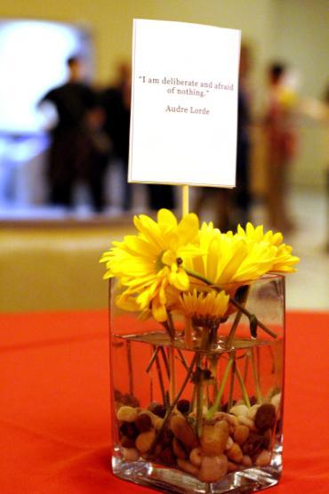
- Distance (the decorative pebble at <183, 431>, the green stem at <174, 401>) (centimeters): 2.4
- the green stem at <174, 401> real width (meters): 0.003
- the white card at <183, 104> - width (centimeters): 8.0
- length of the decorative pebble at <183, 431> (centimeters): 2.5
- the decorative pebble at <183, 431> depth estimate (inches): 35.4
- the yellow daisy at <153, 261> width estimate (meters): 0.081
